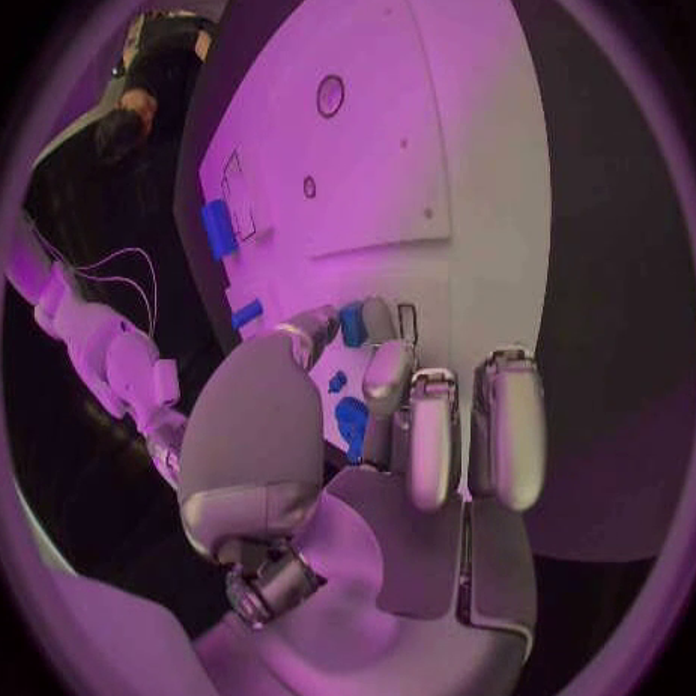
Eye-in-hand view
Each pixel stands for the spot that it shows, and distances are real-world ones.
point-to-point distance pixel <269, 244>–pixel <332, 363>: 11.6 centimetres
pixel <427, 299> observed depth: 11.1 centimetres
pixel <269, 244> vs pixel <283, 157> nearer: Pixel <283, 157>
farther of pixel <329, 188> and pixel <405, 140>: Pixel <329, 188>
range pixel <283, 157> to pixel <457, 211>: 13.3 centimetres
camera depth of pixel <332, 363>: 20.5 centimetres
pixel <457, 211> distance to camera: 8.1 centimetres
